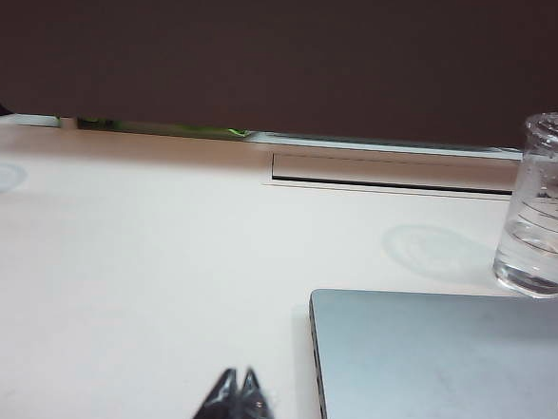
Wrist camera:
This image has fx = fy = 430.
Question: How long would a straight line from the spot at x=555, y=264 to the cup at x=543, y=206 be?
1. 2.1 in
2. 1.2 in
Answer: 1

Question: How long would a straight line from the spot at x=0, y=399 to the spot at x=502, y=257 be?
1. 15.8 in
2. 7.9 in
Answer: 1

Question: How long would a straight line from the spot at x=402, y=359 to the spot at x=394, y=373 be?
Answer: 0.6 in.

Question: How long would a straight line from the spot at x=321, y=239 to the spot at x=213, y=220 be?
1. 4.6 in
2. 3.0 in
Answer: 1

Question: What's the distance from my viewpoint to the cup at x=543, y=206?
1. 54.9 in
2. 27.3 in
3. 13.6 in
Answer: 3

